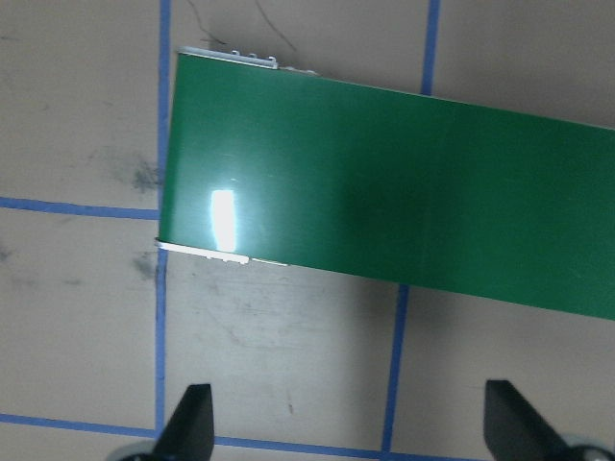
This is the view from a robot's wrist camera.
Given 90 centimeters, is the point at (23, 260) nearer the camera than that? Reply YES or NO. YES
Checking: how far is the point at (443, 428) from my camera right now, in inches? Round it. Its depth is about 18 inches.
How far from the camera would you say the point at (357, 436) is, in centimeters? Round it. Close to 47 centimeters.
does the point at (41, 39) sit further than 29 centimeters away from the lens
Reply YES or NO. YES
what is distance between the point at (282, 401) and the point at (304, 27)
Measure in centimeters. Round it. It comes to 37 centimeters.
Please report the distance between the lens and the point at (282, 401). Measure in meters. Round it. Around 0.46 meters.
